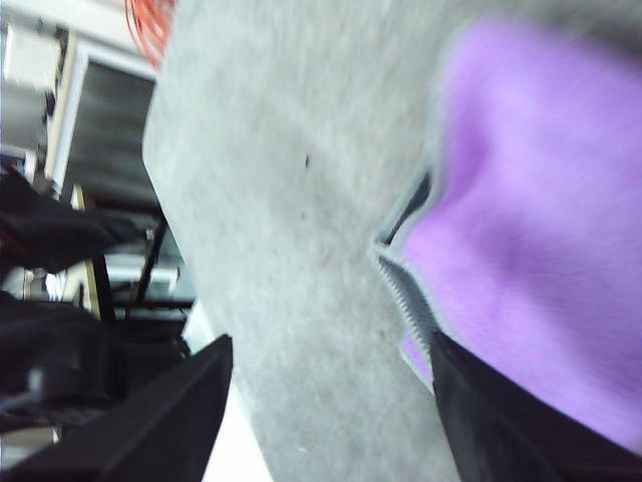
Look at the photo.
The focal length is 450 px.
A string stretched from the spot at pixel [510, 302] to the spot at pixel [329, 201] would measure 15.2 centimetres.
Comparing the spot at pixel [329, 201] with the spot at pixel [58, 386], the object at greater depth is the spot at pixel [58, 386].
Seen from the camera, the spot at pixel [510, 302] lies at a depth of 16.0 centimetres.
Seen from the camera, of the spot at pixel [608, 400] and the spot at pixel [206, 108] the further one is the spot at pixel [206, 108].
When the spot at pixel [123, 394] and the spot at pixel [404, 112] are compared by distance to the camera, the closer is the spot at pixel [404, 112].
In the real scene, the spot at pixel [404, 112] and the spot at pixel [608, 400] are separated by 16.6 centimetres, point to point.
